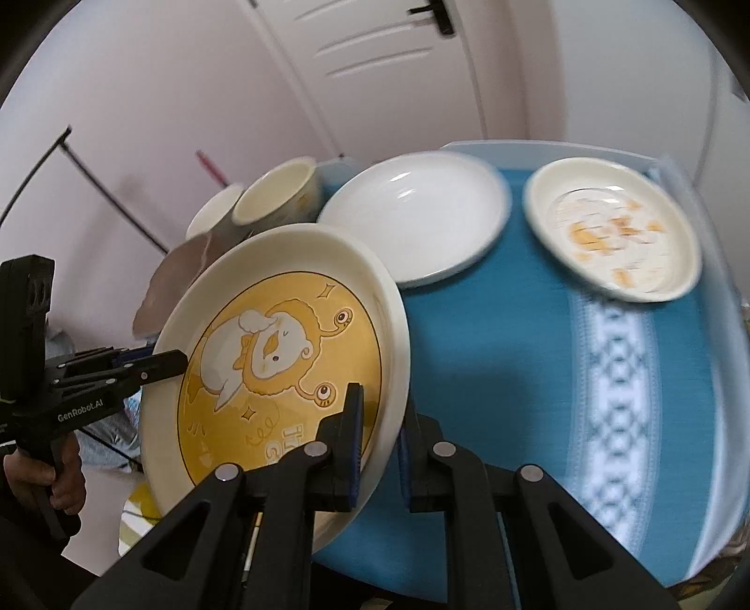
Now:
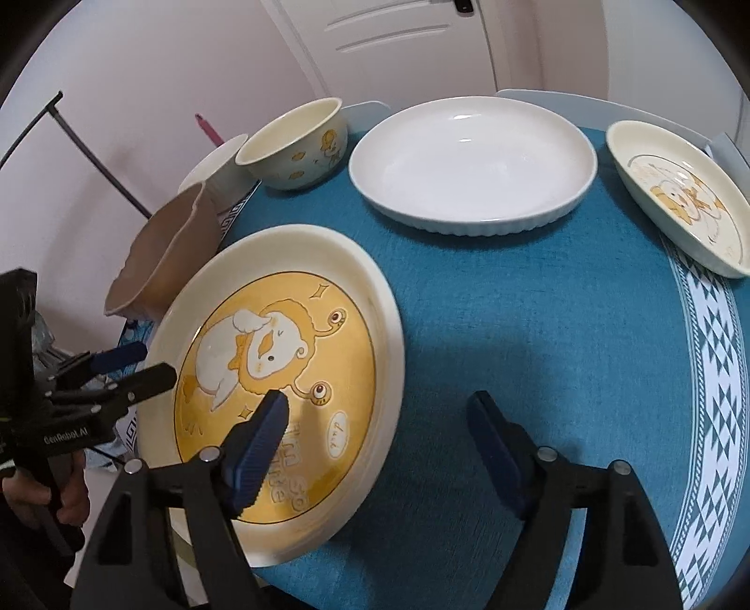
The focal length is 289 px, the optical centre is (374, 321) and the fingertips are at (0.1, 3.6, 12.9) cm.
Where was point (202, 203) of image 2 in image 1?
[210, 253]
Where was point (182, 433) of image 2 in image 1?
[184, 433]
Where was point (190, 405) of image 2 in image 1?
[193, 405]
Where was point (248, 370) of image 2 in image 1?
[252, 370]
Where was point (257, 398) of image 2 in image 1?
[259, 398]
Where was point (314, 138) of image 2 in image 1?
[291, 203]
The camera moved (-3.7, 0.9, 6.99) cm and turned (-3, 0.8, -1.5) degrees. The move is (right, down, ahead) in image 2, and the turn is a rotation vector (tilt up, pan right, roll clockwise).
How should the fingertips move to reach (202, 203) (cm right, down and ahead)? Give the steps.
Same point in image 1: (210, 253)
Lens distortion: too large to triangulate
Depth ≈ 20.0 cm
Right of the camera ≈ -14.7 cm
Down from the camera ≈ -10.1 cm
Offset = (right, down, depth) − fingertips = (-14.7, -10.1, 20.0) − (0.1, 3.6, 12.9) = (-14.8, -13.7, 7.1) cm
Would the fingertips close on that exact spot? no
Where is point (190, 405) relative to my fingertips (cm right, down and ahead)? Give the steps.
Same point in image 1: (193, 405)
Lens distortion: too large to triangulate
Depth ≈ 15.8 cm
Right of the camera ≈ -12.3 cm
Down from the camera ≈ 5.6 cm
Offset = (right, down, depth) − fingertips = (-12.3, 5.6, 15.8) − (0.1, 3.6, 12.9) = (-12.4, 2.0, 2.9) cm
Would the fingertips close on that exact spot? no
